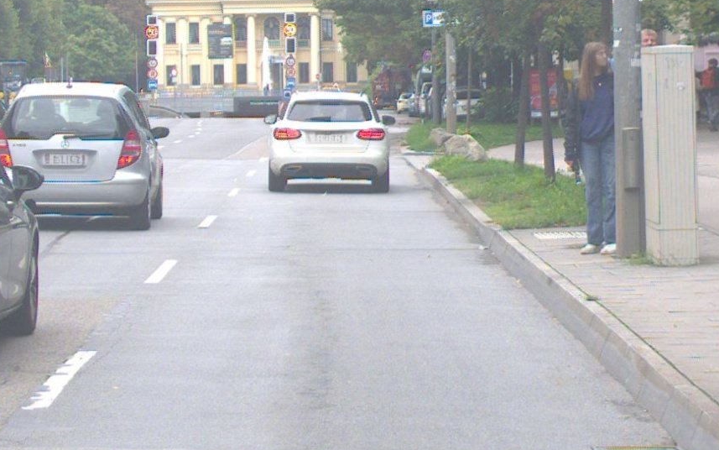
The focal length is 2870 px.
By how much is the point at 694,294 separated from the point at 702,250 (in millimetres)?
3156

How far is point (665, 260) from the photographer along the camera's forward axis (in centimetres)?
2176

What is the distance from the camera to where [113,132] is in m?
29.8

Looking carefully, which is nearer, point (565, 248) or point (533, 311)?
point (533, 311)

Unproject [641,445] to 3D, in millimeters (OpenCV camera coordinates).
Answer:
(1240, 960, 12664)

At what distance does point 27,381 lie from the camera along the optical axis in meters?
14.6

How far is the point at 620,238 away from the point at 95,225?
303 inches

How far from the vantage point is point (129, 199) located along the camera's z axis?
30.0 metres

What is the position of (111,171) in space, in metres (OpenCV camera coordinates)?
(-2.57, -0.54, 29.75)

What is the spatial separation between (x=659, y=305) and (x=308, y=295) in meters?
3.54

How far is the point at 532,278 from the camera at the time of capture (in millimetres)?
22837

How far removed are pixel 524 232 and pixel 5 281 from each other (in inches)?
490

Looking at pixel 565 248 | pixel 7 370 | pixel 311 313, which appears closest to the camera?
pixel 7 370

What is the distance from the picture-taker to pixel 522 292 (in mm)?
21216

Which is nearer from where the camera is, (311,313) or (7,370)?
(7,370)

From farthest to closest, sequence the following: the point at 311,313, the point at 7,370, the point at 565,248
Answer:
1. the point at 565,248
2. the point at 311,313
3. the point at 7,370

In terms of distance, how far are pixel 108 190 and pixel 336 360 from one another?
14.1 meters

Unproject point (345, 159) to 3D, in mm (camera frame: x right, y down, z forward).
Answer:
(-206, -925, 40985)

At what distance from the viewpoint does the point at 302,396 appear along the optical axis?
46.3 feet

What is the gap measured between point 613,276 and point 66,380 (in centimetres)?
653

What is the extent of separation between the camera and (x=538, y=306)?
66.1 feet

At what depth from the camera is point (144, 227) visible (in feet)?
96.3
